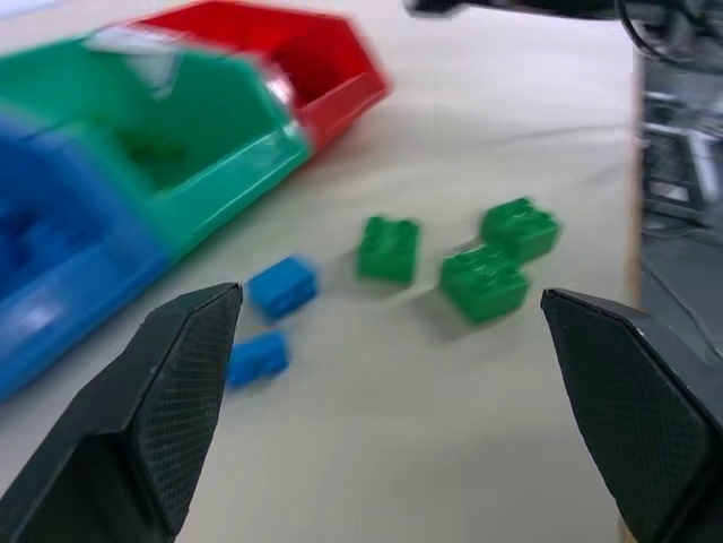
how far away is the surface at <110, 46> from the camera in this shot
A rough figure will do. Around 29 cm.
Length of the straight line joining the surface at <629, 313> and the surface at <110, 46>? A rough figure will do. Around 34 cm.
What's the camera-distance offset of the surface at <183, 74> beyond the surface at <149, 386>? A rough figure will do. Around 23 cm.
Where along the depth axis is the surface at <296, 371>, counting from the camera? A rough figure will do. Around 20 cm.
